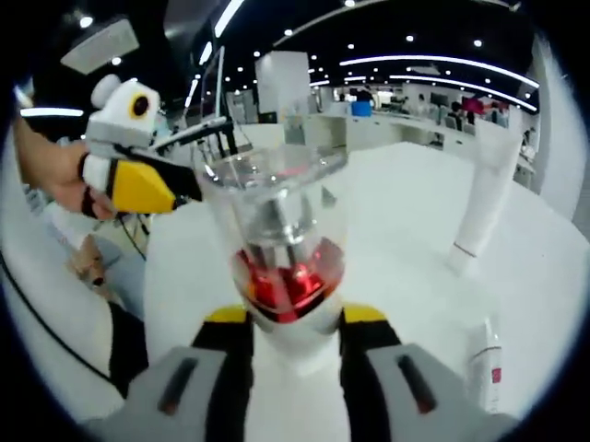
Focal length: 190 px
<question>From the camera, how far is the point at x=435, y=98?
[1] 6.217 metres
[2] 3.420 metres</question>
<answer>[2] 3.420 metres</answer>
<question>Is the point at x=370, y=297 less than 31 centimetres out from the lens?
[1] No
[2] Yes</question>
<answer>[2] Yes</answer>
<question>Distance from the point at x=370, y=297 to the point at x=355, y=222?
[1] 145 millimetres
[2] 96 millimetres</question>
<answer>[1] 145 millimetres</answer>
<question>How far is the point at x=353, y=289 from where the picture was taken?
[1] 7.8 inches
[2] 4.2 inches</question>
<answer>[1] 7.8 inches</answer>
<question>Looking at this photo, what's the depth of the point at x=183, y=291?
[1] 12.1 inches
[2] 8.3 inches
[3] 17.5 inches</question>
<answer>[2] 8.3 inches</answer>
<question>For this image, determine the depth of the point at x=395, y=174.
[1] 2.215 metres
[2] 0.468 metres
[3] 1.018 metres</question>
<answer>[2] 0.468 metres</answer>
